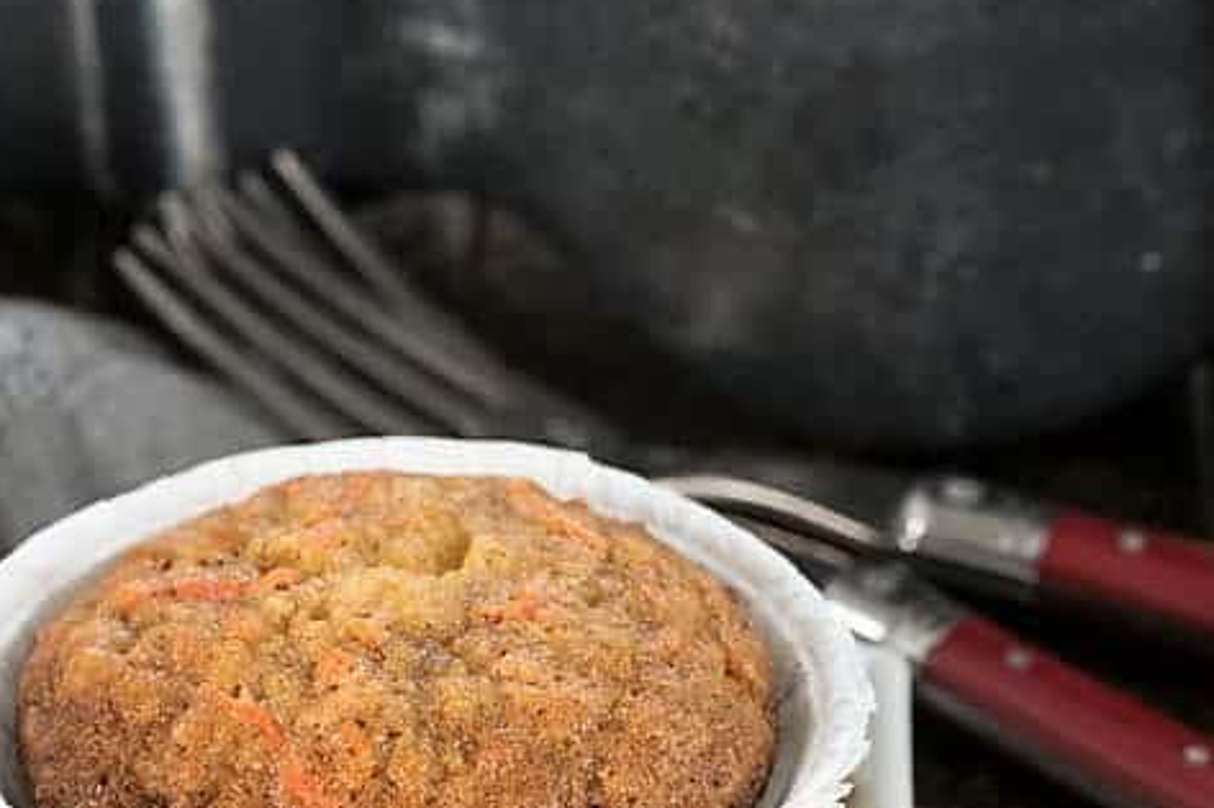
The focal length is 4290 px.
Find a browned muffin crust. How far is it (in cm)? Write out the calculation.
Position in the image: (399, 719)
Endpoints: (24, 729), (773, 709)
Apparent size = sqrt((773 - 24)^2 + (729 - 709)^2) = 749 px
Actual size: about 6.1 cm
Distance from the camera = focal length * actual size / apparent size = 4290 * 6.1 / 749 = 34.9 cm
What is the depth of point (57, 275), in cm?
49.1
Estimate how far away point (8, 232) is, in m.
0.496
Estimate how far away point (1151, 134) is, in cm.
42.4
